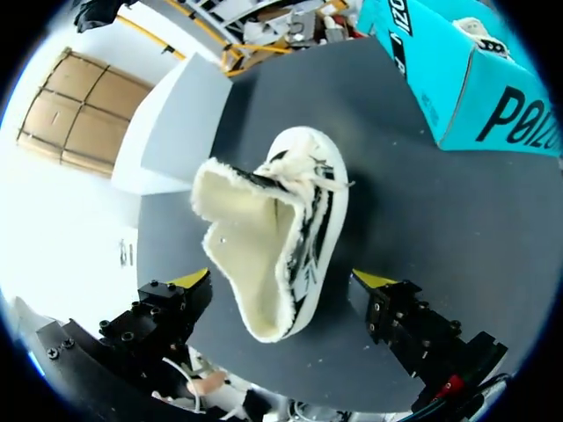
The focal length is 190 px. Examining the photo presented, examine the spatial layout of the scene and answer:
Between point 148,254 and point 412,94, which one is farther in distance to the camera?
point 148,254

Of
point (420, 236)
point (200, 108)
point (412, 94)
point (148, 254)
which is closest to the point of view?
point (420, 236)

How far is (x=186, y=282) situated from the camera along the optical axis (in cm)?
8.7

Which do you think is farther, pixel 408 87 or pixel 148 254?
pixel 148 254

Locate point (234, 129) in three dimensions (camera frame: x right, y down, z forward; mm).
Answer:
(-92, -156, 337)

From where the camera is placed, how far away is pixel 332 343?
0.179 meters

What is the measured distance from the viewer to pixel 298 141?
0.555 ft

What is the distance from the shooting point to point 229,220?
0.544 ft

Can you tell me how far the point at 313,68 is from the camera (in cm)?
27.7

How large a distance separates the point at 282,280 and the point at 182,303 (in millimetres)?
71

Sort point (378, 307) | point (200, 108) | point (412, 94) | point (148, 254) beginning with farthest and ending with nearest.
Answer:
point (148, 254)
point (200, 108)
point (412, 94)
point (378, 307)

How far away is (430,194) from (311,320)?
0.676 ft

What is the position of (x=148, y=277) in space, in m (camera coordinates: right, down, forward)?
(-0.403, 0.208, 0.433)

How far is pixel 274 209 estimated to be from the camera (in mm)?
187

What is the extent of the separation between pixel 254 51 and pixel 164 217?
2.209 metres

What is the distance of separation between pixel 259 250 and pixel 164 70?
188.3 cm

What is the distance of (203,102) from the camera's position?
1.062 ft

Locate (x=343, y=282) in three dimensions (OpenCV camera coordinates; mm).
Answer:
(71, 84, 193)

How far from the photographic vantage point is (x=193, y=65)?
27.6cm

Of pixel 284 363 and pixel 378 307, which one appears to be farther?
pixel 284 363

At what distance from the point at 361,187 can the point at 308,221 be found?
9.6 centimetres

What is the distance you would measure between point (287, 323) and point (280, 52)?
208.5 cm

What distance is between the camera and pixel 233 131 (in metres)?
0.337
